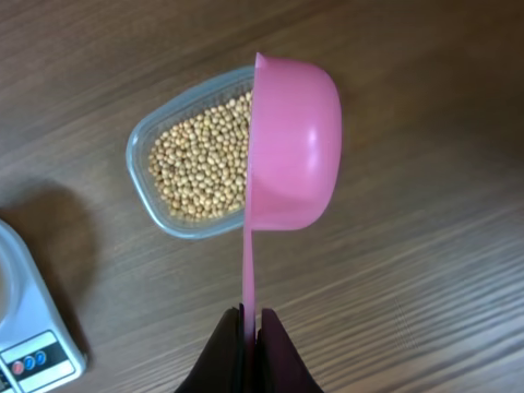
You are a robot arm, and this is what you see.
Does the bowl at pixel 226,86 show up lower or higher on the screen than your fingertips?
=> Higher
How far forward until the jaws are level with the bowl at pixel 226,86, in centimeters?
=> 24.0
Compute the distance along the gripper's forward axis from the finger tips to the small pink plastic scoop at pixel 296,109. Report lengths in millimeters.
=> 45
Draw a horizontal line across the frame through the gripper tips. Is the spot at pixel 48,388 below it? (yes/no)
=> Yes
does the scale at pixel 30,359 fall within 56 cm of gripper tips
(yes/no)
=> Yes
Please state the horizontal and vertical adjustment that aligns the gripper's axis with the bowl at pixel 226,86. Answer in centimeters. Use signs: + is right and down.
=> -2.2, -3.1
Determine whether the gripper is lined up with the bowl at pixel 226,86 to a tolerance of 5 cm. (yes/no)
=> Yes
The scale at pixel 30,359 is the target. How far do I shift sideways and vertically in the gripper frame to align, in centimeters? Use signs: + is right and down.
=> -23.6, 24.2
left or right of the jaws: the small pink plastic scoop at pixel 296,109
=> right
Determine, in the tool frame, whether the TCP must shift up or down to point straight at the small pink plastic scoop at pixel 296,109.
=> up
